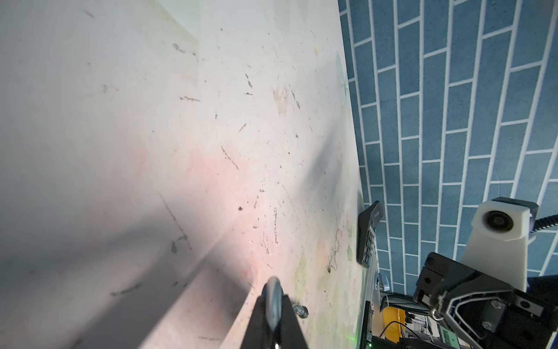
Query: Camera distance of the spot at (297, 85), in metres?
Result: ~0.209m
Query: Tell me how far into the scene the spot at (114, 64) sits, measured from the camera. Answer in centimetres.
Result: ~7.5cm
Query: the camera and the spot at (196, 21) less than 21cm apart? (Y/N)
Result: Y
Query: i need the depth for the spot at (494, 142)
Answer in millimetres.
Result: ~409mm
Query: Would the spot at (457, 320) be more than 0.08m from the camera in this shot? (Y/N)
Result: Y
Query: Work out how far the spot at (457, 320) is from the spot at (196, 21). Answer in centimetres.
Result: ~29.0cm
